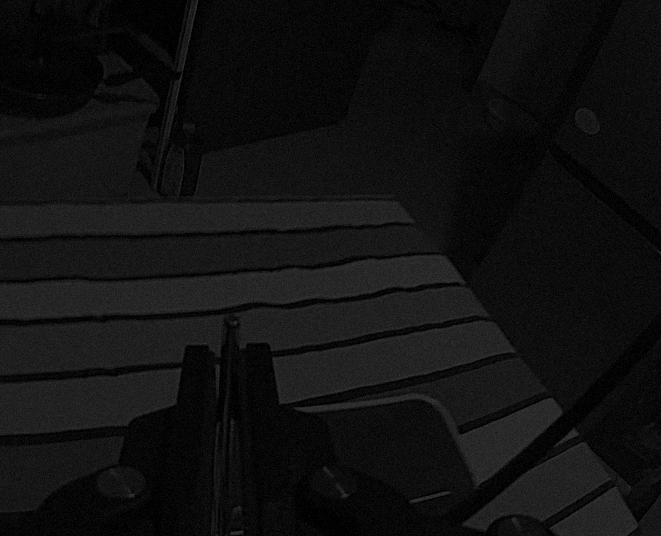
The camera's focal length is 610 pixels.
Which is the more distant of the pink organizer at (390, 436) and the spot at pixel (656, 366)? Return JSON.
{"value": "spot at pixel (656, 366)"}
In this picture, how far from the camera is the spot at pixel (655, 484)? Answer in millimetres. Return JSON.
{"value_mm": 1209}
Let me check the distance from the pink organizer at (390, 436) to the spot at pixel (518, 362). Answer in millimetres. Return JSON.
{"value_mm": 278}
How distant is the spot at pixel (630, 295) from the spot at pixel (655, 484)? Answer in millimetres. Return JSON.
{"value_mm": 459}
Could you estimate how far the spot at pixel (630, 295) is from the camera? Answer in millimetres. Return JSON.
{"value_mm": 1189}
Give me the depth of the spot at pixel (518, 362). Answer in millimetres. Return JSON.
{"value_mm": 543}
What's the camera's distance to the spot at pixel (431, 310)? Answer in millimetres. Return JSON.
{"value_mm": 567}
